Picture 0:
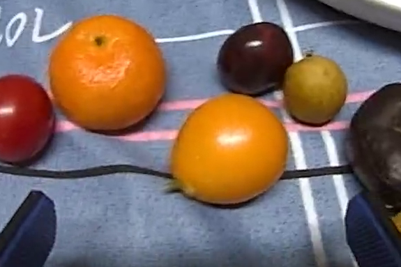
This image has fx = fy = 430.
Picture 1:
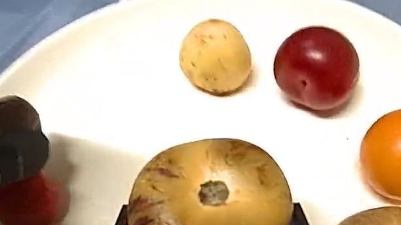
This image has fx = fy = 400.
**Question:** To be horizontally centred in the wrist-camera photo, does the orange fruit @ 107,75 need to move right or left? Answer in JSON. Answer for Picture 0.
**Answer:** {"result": "right"}

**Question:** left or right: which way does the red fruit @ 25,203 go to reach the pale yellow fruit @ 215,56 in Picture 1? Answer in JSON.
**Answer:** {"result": "right"}

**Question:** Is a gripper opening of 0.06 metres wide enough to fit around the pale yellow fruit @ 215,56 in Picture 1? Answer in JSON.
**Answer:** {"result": true}

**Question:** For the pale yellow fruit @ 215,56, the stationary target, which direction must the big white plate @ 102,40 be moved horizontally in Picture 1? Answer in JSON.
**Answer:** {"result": "right"}

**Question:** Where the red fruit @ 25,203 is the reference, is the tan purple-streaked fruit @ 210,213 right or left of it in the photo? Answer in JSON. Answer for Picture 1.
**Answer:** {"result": "right"}

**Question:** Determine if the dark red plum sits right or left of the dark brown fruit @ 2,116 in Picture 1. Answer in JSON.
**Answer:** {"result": "right"}

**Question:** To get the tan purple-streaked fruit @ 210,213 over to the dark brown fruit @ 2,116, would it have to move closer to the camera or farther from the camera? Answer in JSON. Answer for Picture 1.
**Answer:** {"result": "farther"}

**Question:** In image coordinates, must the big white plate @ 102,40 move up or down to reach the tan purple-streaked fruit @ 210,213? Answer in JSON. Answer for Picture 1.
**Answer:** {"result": "down"}

